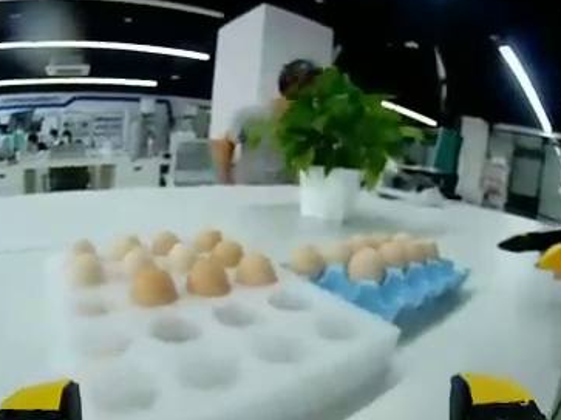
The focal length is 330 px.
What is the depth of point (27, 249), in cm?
42.1
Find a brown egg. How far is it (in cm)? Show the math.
Location: (206, 278)
Endpoints: (187, 276), (227, 276)
Size in pixels = 227 - 187 = 40 px
True size ≈ 3.5 cm
Depth = focal length × true size / size in pixels = 330 × 3.5 / 40 = 28.9 cm
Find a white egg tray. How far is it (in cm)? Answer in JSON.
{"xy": [189, 379], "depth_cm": 17.2}
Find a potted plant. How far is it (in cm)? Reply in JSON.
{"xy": [336, 135], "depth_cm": 63.9}
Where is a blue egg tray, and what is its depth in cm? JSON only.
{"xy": [411, 294], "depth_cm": 30.5}
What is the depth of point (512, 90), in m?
3.723
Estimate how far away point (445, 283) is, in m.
0.326
